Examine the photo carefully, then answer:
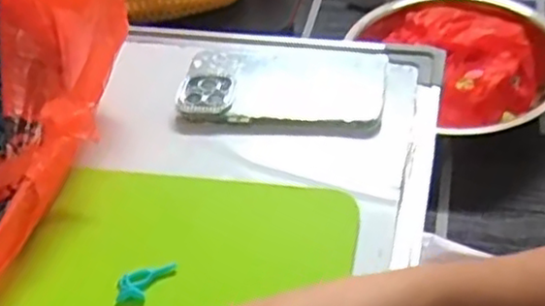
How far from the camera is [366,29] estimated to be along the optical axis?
1.191m

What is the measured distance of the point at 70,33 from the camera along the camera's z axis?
0.571 metres

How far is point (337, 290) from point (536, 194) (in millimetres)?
815

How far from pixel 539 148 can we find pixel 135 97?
750 mm

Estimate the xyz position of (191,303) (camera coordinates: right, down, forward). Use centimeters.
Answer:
(-5.1, 9.4, 42.8)

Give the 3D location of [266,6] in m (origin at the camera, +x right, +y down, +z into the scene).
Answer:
(-0.008, -0.178, 0.841)

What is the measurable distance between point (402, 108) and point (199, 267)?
20.1cm

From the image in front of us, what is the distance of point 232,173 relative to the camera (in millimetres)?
507

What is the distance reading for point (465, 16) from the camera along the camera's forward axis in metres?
1.136

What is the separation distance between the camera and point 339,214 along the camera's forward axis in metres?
0.467

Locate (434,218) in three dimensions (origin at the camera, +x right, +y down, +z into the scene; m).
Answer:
(0.243, 0.099, 1.042)

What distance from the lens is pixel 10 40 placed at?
1.822 ft

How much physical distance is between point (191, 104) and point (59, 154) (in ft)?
0.382

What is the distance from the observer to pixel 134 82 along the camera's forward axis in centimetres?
58.2

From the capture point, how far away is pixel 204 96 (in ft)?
1.782

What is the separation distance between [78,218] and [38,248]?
1.31 inches

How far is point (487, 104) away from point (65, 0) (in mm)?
731

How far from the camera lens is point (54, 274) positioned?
45.1 cm
